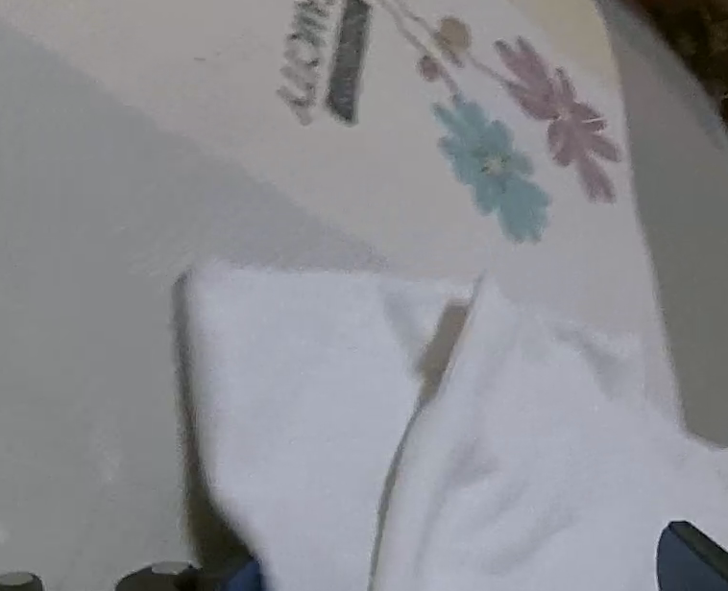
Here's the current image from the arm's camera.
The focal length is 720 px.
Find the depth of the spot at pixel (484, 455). approximately 0.183 meters
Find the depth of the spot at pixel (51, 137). approximately 0.146 meters
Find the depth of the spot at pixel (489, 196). approximately 0.278 meters
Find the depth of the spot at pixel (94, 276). approximately 0.142 meters
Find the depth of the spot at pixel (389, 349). approximately 0.189 meters
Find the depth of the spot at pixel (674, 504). approximately 0.239 meters
